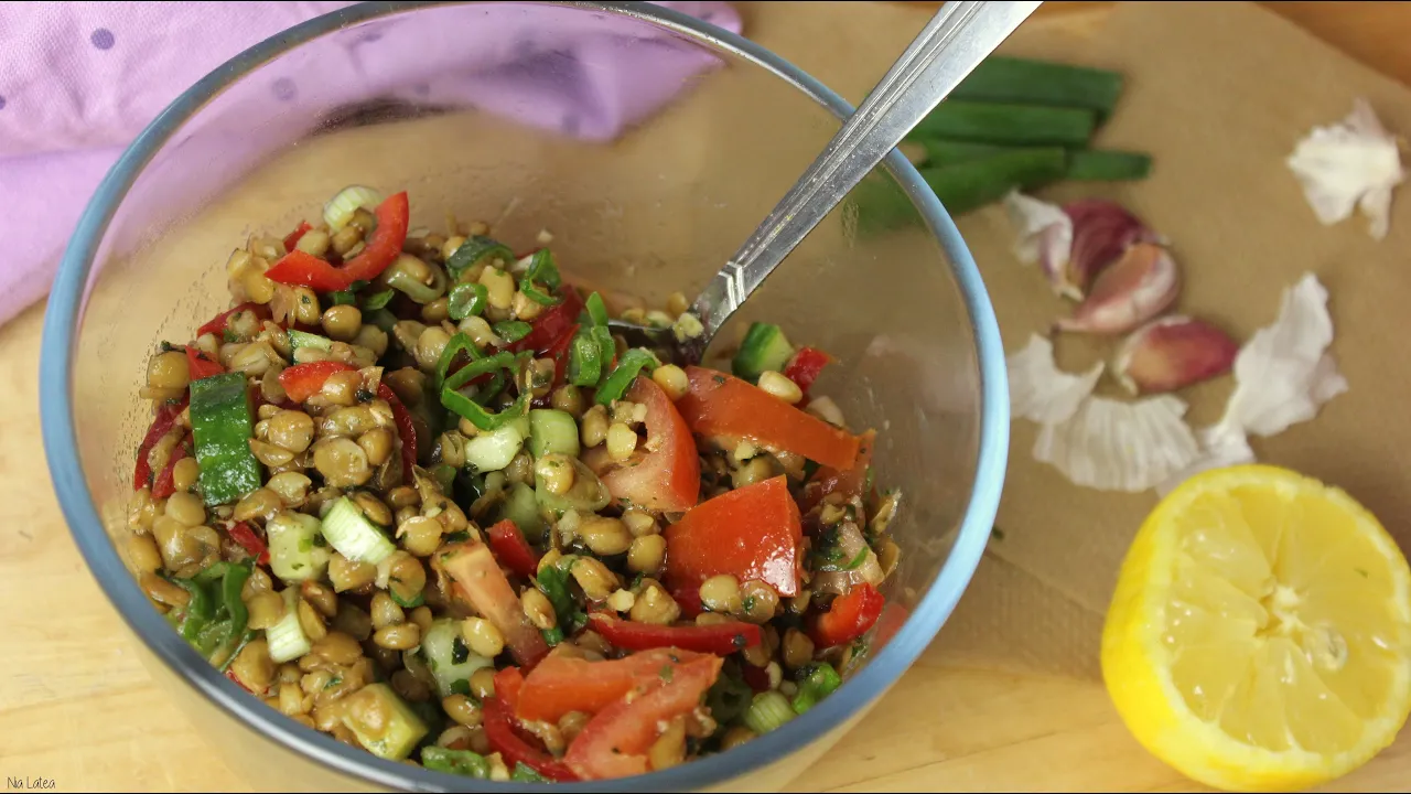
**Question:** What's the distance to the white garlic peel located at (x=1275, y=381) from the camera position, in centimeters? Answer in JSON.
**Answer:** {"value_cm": 41.6}

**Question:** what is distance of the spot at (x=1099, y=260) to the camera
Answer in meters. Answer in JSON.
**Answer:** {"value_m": 0.433}

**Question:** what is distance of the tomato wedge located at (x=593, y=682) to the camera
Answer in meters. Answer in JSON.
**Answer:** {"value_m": 0.301}

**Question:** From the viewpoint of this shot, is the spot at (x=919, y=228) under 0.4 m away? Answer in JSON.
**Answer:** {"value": true}

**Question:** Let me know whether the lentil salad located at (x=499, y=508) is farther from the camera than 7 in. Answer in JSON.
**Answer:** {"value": true}

